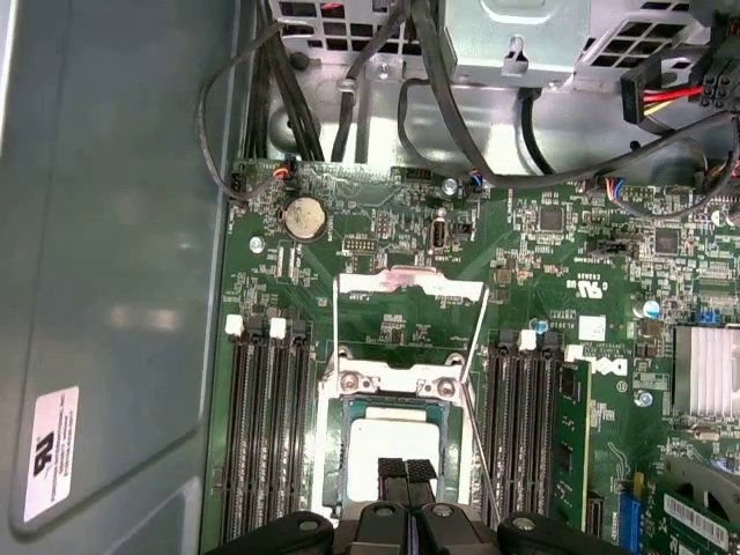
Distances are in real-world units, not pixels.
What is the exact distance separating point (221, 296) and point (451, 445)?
13.5 centimetres

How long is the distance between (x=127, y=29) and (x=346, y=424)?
0.584ft

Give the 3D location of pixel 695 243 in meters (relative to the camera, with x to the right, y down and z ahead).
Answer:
(0.163, -0.020, 0.227)

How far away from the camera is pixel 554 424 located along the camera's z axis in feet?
0.711

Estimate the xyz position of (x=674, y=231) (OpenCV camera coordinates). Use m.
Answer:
(0.153, -0.026, 0.227)

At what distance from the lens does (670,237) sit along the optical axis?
0.745 feet

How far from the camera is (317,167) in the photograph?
9.15 inches

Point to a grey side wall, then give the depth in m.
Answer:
[117,266], 0.141 m

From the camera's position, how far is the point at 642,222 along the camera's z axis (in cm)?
22.8

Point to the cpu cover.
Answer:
(405, 281)

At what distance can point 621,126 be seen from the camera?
0.805 feet

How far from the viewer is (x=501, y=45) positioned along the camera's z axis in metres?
0.150

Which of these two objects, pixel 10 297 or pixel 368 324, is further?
pixel 368 324

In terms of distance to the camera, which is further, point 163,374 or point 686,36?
point 686,36

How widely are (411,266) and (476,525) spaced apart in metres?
0.140

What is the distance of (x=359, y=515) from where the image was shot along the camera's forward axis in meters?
0.106

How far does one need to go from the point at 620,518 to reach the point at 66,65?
0.279 m

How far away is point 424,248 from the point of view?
229 mm

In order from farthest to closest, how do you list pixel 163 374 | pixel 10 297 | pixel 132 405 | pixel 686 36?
pixel 686 36 > pixel 163 374 > pixel 132 405 > pixel 10 297
